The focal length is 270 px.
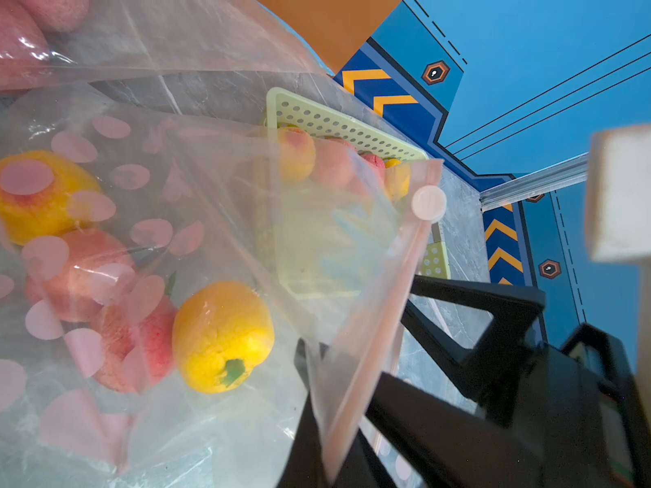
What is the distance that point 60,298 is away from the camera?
0.18 meters

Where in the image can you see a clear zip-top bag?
[197, 211]

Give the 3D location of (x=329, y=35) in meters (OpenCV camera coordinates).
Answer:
(0.006, -0.318, 0.441)

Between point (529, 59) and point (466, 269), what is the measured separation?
39.1 centimetres

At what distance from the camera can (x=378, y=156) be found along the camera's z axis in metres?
0.44

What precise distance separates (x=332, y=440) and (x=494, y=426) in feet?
0.14

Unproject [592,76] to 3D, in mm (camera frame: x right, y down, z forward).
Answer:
(468, -275, 470)

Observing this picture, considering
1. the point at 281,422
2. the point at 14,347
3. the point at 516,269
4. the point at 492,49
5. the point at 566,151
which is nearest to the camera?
the point at 14,347

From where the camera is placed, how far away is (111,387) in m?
0.20

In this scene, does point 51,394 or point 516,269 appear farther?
point 516,269

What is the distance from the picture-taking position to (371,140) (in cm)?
39.7

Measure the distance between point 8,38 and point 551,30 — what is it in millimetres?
630

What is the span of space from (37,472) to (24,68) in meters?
0.27

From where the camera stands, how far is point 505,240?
773 millimetres

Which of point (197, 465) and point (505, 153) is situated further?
point (505, 153)

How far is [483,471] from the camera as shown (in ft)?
0.21

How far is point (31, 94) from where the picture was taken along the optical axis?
0.740 feet

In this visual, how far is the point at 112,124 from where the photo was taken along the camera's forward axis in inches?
9.92
